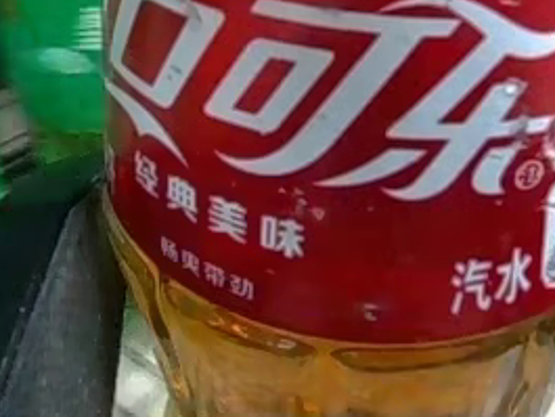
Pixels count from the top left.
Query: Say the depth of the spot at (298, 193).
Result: 0.062 m
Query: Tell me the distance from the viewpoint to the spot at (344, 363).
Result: 0.069 m
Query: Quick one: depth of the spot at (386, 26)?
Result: 0.057 m
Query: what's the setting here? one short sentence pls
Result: It's a tight close-up with dark and green items at the left, so the wider setting isn't clear.
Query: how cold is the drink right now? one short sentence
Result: I can't tell the drink's temperature from a photo.
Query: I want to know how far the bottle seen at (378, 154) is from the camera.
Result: 0.060 m
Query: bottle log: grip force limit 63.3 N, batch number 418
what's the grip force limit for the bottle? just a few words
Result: 63.3 N
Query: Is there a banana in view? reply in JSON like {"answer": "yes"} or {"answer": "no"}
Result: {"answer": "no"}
